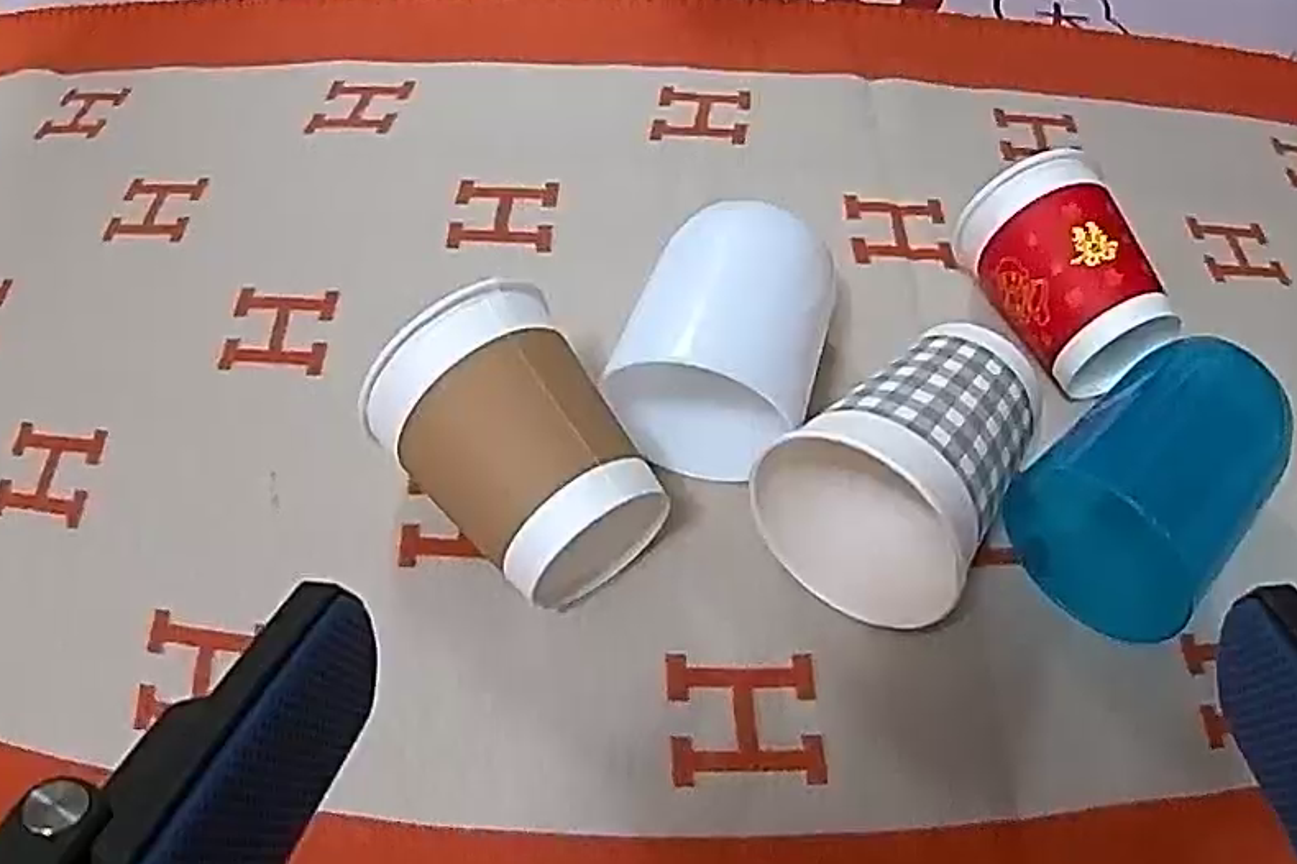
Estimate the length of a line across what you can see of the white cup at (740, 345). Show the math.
Physical size ≈ 6.5 cm
Edges: (635, 301), (816, 378)
Size in pixels = sqrt((816 - 635)^2 + (378 - 301)^2) = 197 px
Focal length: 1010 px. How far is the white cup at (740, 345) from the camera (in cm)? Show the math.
Distance from the camera = focal length * physical size / size in pixels = 1010 * 6.5 / 197 = 33.3 cm
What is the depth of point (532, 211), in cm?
42.6
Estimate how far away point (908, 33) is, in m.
0.558
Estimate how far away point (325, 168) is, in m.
0.432
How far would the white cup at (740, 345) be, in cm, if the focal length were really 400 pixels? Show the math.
Distance from the camera = focal length * physical size / size in pixels = 400 * 6.5 / 197 = 13.2 cm
